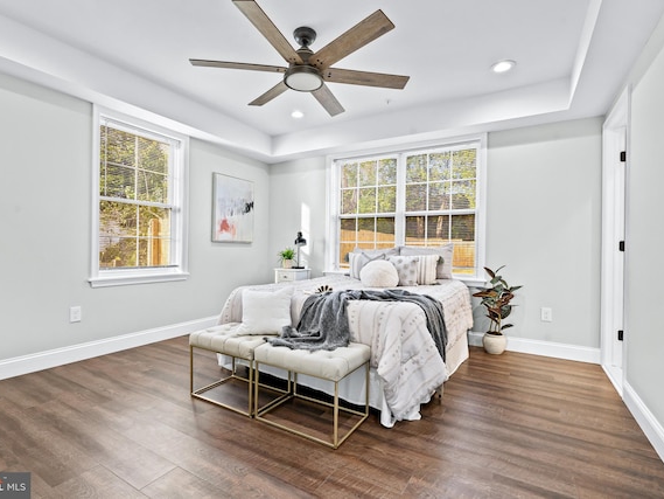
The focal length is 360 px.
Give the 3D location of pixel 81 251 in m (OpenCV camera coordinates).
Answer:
(-2.32, 0.02, 3.31)

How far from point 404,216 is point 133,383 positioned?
11.0 feet

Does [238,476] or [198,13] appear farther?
[198,13]

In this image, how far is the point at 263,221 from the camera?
548cm

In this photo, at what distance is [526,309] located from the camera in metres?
3.83

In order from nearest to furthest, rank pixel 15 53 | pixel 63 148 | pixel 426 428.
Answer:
pixel 426 428 < pixel 15 53 < pixel 63 148

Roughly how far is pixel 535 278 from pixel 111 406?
388 centimetres

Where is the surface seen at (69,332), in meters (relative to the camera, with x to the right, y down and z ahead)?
(-2.37, 0.75, 3.23)

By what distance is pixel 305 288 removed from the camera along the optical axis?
3145 mm

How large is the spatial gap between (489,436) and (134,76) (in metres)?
4.06

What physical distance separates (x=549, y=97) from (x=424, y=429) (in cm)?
316

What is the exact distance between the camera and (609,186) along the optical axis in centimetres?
334

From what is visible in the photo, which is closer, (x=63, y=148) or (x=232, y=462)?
(x=232, y=462)

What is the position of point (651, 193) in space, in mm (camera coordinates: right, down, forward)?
(1857, -326, 2171)

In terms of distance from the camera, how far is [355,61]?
3.09m

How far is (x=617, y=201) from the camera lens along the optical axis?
10.8ft

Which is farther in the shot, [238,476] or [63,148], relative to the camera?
[63,148]

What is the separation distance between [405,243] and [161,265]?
2.93m

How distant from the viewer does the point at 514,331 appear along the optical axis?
389 cm

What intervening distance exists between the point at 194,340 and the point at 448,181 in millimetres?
3264

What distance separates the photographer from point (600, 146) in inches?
138

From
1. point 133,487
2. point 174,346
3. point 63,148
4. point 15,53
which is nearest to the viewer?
point 133,487

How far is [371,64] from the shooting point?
3144 millimetres
